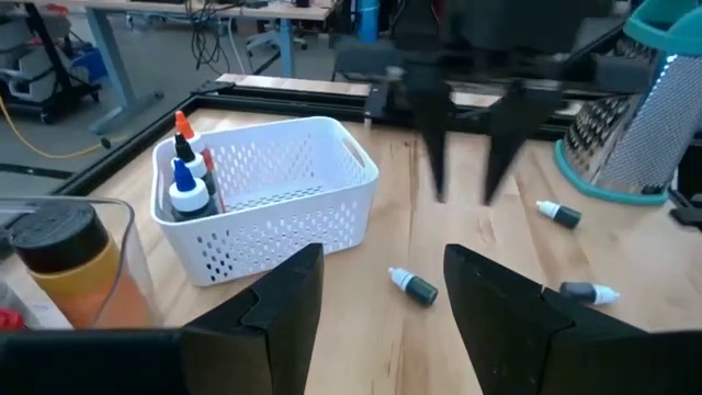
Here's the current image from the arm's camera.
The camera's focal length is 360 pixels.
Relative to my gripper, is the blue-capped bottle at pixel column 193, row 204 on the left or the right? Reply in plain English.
From what I can see, left.
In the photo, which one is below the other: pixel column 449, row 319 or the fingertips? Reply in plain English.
In the photo, pixel column 449, row 319 is below the fingertips.
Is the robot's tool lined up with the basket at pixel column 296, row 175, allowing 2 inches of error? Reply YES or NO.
NO
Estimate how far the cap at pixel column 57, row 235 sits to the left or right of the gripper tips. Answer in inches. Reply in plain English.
About 7.3 inches left.
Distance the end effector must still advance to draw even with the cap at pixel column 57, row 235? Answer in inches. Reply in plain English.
3.6 inches more.
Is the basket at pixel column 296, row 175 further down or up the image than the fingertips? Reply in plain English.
The basket at pixel column 296, row 175 is further up in the image.
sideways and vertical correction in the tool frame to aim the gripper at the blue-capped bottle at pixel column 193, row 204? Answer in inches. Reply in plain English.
Move 5.4 inches left and 1.7 inches down.
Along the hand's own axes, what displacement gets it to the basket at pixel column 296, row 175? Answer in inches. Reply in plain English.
Move 3.3 inches left, 2.7 inches down and 13.4 inches forward.
